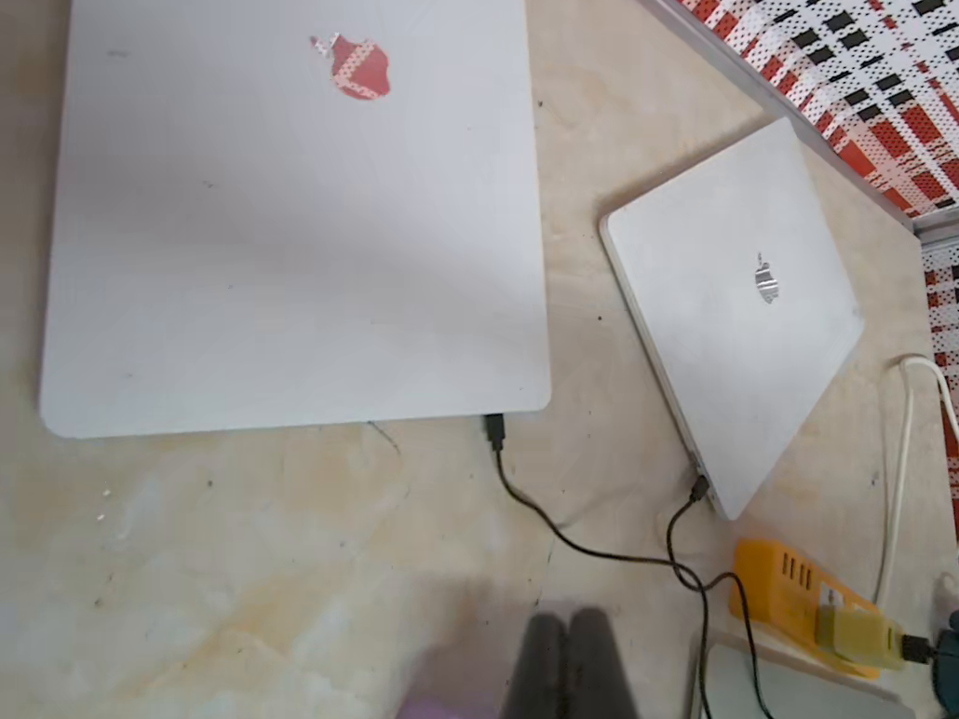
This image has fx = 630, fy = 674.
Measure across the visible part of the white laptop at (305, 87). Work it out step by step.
Actual size ≈ 21.6 cm
Edge pixels: (67, 87), (529, 87)
Apparent size = 529 - 67 = 462 px
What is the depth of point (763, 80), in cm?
66.1
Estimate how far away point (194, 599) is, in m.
0.224
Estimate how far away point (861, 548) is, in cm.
56.5
